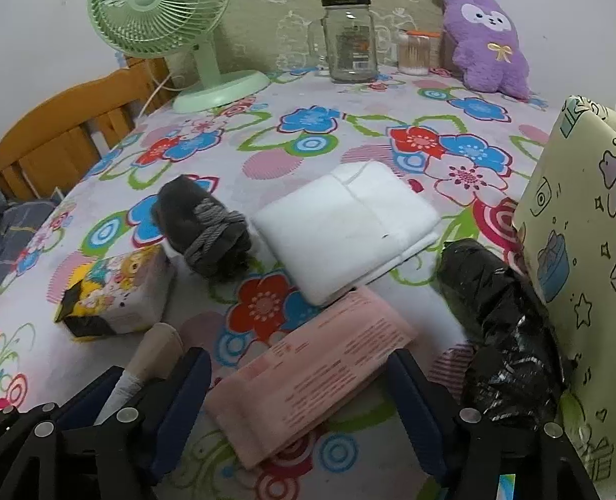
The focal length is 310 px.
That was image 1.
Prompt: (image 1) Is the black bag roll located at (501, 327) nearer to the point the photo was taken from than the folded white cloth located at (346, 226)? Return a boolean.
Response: true

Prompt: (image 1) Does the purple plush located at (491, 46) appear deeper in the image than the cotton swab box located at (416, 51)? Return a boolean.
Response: false

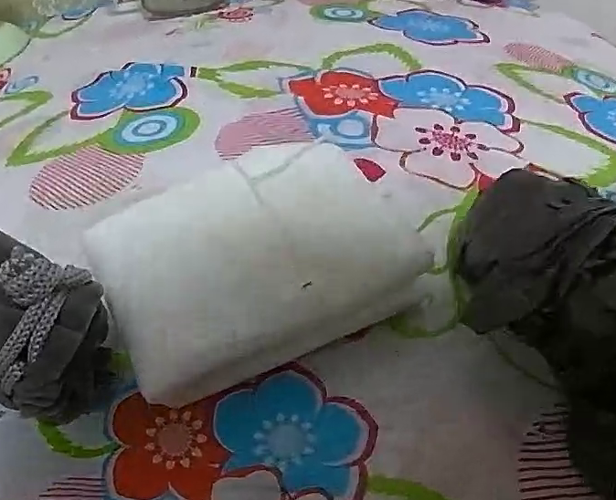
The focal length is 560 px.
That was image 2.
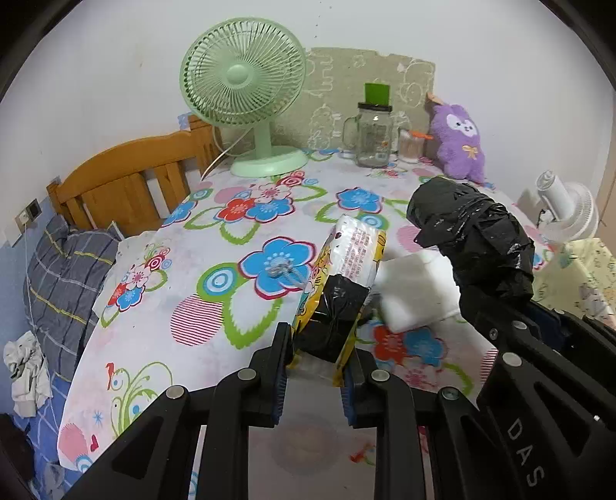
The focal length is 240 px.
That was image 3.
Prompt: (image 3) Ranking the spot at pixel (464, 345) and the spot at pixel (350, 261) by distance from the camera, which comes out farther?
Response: the spot at pixel (464, 345)

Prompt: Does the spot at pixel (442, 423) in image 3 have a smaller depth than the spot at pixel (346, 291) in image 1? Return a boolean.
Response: true

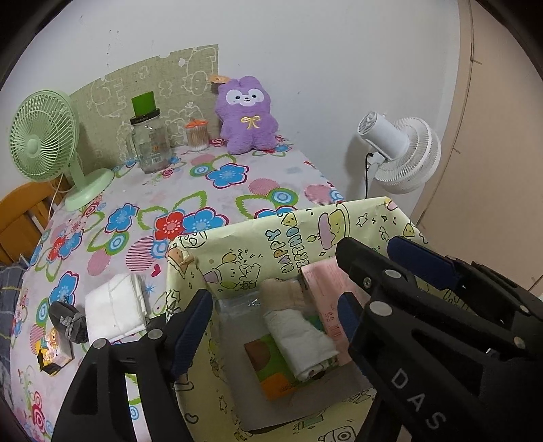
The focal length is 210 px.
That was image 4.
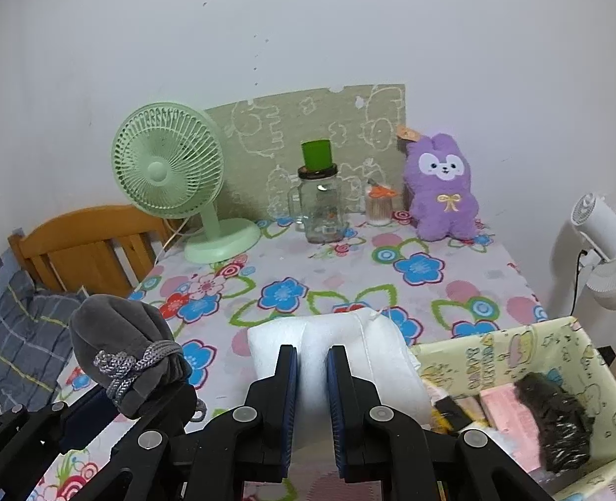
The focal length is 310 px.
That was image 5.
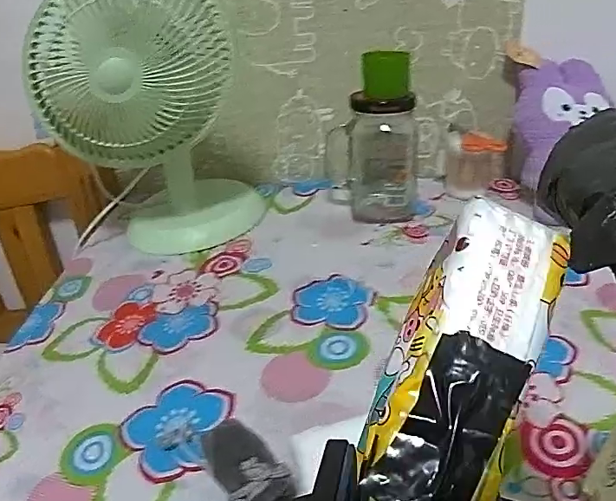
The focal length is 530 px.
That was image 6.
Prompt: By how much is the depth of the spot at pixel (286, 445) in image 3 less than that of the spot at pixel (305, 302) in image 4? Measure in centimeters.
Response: 4.3 centimetres

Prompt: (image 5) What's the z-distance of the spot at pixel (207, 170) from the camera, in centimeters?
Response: 46.9 centimetres

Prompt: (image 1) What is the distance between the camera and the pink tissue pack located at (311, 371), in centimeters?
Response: 11.8 centimetres

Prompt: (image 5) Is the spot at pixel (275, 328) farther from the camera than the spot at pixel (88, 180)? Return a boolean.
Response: false

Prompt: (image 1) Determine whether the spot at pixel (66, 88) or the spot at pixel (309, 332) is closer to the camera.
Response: the spot at pixel (309, 332)

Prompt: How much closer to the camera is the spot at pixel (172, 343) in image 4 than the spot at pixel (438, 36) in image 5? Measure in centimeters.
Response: 40.5 centimetres

